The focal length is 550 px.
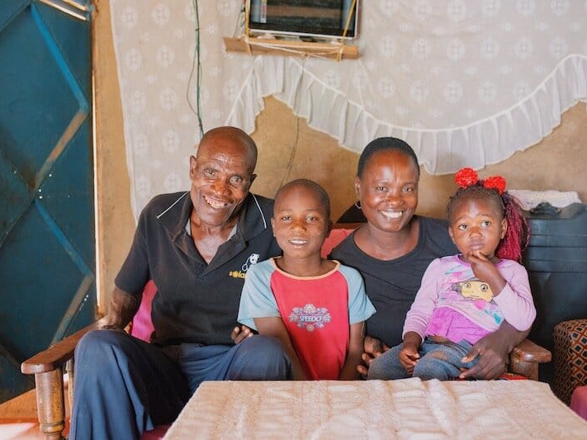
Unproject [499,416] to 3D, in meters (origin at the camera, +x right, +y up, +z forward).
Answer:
(0.46, -0.43, 1.20)

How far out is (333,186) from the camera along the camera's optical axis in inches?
125

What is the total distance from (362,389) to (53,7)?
8.66 ft

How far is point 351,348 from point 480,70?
1900 mm

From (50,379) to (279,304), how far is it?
761mm

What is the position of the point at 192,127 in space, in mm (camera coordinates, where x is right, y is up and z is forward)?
(-562, 517, 3087)

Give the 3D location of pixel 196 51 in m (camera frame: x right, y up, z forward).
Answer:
(-0.53, 0.93, 3.06)

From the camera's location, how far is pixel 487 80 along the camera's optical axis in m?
3.08

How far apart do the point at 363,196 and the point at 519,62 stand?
62.6 inches

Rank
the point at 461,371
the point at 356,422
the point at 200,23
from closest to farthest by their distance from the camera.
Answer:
the point at 356,422
the point at 461,371
the point at 200,23

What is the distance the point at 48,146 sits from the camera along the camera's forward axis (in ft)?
9.89

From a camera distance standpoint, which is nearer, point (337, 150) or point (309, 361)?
point (309, 361)

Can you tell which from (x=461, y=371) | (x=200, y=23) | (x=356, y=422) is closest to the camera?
(x=356, y=422)

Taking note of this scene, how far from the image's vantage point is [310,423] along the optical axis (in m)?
1.20

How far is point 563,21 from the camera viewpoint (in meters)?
3.05

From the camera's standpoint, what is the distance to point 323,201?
2.01 meters

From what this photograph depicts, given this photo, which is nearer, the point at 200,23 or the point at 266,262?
the point at 266,262

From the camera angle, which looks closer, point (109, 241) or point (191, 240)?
point (191, 240)

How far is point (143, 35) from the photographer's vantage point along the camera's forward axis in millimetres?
3045

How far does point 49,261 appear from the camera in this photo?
121 inches

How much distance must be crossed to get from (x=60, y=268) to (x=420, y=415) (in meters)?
2.49

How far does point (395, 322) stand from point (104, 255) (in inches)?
73.7

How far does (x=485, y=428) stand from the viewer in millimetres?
1157
